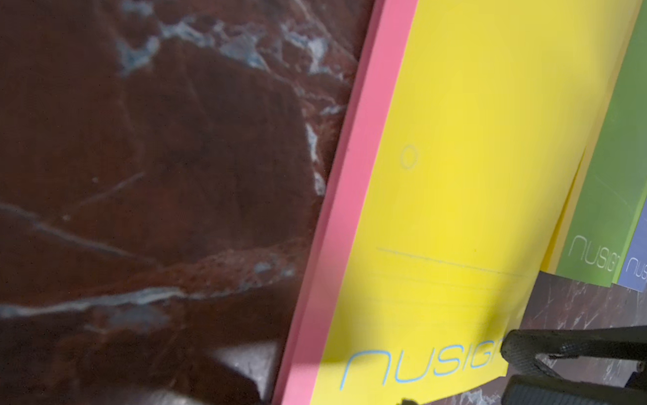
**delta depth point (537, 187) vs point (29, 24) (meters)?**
~0.094 metres.

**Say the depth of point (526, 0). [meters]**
~0.118 metres.

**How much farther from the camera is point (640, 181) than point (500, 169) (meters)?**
~0.116 metres.

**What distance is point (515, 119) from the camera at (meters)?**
~0.128 metres.

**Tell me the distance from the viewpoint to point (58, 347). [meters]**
~0.064 metres.

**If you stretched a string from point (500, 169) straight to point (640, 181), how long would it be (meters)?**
~0.206 metres.

